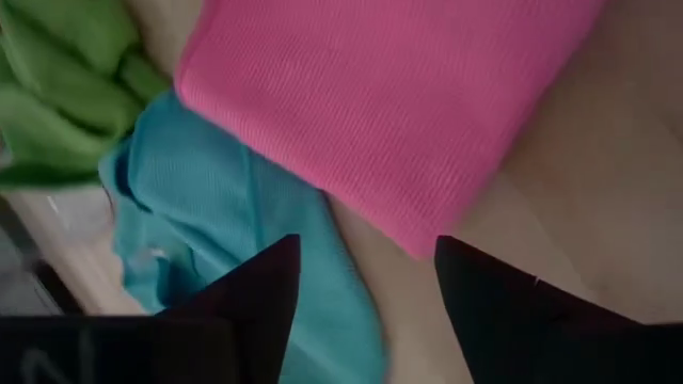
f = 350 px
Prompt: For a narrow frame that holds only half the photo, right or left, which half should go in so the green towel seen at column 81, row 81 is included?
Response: left

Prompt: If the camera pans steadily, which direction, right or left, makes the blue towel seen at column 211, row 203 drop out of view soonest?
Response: right

